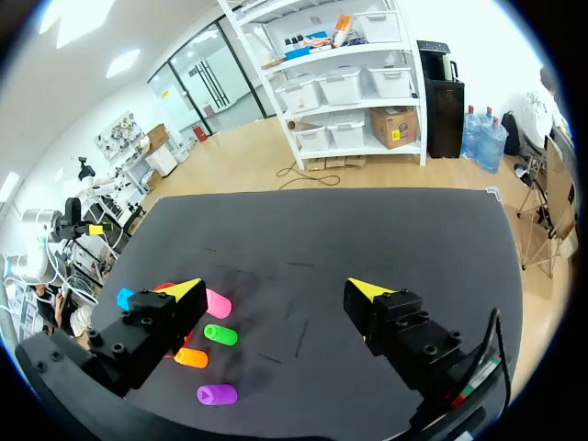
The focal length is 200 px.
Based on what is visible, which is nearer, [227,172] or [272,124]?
[227,172]

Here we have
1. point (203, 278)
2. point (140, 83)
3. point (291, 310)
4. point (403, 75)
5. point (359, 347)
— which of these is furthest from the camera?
point (140, 83)

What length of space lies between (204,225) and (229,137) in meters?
3.293

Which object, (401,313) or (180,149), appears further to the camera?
(180,149)

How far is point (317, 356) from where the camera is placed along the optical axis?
20.6 centimetres

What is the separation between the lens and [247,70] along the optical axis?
2.624 m

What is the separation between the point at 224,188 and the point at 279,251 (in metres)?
1.886

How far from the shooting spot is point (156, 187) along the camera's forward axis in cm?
335.4

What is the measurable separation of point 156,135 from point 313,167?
3.511 metres

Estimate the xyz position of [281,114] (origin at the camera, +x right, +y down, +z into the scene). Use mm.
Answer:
(-8, -786, 1380)

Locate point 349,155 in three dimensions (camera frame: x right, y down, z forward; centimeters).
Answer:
(56.3, -49.7, 152.0)

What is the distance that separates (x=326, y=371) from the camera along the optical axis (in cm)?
18.6

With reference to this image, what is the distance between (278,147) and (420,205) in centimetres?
212.1

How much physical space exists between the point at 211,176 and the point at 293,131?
1.444 metres

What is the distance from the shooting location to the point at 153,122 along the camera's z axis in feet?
10.929

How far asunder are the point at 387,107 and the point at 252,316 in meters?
1.525

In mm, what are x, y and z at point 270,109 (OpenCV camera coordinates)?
(-220, -1920, 3187)

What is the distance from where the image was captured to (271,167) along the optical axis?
1982 millimetres

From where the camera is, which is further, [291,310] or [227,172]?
[227,172]

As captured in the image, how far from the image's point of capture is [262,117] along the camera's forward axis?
3.358 meters

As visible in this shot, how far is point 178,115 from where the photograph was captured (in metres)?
3.592

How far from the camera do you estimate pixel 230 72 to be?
2703 millimetres

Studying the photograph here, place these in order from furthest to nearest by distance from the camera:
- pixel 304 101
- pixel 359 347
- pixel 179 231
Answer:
pixel 304 101
pixel 179 231
pixel 359 347
